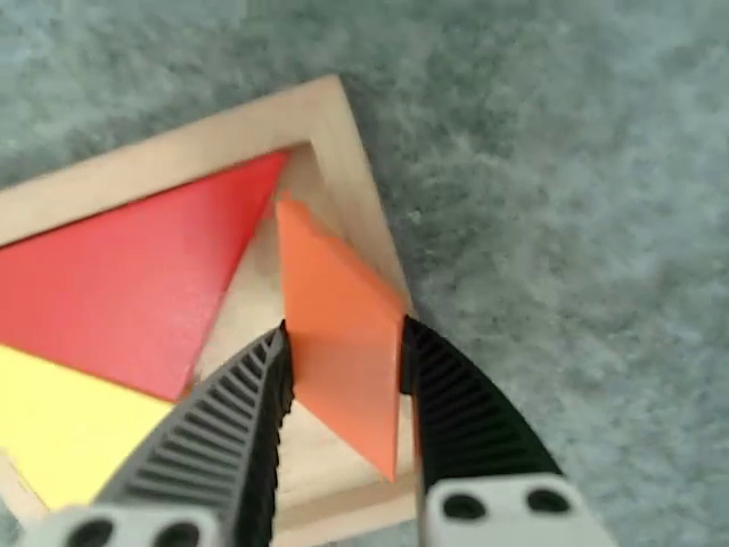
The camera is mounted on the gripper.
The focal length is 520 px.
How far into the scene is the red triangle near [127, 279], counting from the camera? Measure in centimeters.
Around 12.5 centimeters.
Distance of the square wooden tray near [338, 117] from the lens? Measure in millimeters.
Around 111 millimeters.
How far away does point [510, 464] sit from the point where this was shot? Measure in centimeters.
I'd estimate 8.3 centimeters.
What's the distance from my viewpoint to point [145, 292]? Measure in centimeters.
Somewhere near 12.6 centimeters.
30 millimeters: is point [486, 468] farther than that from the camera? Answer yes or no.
yes
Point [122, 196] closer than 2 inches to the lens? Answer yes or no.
no
